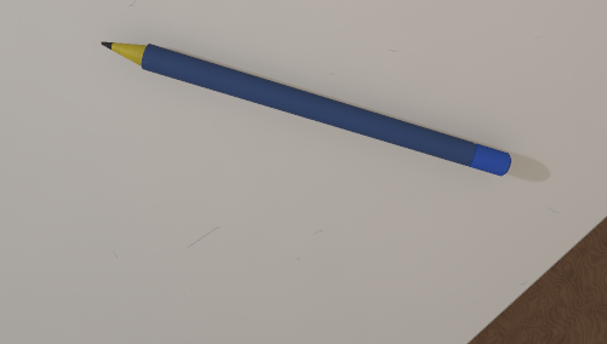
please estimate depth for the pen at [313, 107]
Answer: Somewhere near 6.9 in.
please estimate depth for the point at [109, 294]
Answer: Somewhere near 8.8 in.
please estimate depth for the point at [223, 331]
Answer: Somewhere near 8.9 in.
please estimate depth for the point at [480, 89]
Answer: Somewhere near 6.9 in.
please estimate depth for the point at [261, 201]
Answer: Somewhere near 7.9 in.
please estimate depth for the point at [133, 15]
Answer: Somewhere near 7.0 in.
